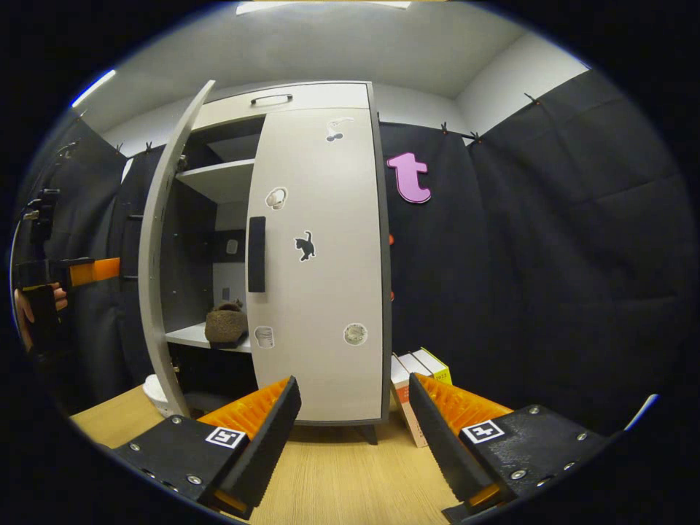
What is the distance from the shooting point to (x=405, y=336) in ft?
2.820

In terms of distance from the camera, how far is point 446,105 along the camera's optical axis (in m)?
1.441

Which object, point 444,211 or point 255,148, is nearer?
point 255,148

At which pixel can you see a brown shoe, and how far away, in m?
[226, 324], 0.387 m

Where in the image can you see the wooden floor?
(340, 481)

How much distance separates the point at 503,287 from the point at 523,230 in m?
0.287

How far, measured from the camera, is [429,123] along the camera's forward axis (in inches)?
54.52

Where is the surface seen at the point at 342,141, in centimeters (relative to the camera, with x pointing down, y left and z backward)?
(-30.3, 1.6, -44.8)

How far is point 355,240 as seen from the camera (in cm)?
43.0

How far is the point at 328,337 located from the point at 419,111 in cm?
190.7

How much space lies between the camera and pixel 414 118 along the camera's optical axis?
1.382 meters

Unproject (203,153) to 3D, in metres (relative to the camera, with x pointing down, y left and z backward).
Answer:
(-0.385, 0.448, -0.532)

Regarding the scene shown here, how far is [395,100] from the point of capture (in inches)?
55.04

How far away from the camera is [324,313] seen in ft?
1.364

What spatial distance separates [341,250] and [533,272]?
75.7cm

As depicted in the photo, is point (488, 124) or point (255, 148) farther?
point (488, 124)

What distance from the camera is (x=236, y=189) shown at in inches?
23.24

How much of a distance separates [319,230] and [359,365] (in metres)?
0.307

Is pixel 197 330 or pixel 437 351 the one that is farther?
pixel 437 351
